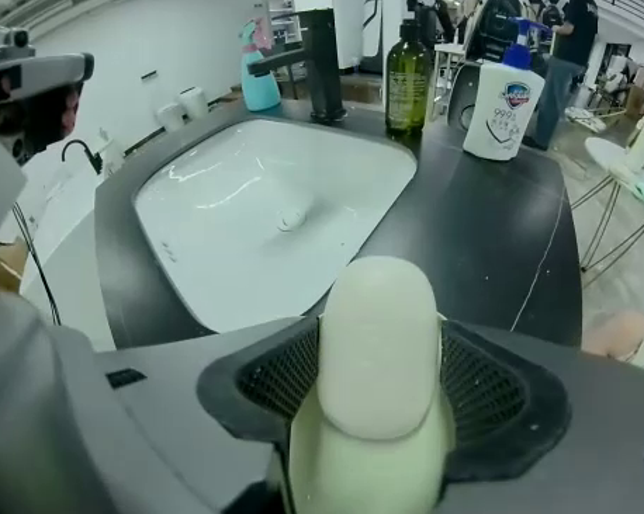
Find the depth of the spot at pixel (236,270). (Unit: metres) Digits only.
0.193
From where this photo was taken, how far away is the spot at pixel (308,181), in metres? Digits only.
0.248
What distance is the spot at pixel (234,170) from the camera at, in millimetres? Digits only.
302
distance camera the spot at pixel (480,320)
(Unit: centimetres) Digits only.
12.0
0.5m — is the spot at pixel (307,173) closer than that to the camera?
Yes
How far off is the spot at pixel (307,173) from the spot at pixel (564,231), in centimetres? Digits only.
29.6
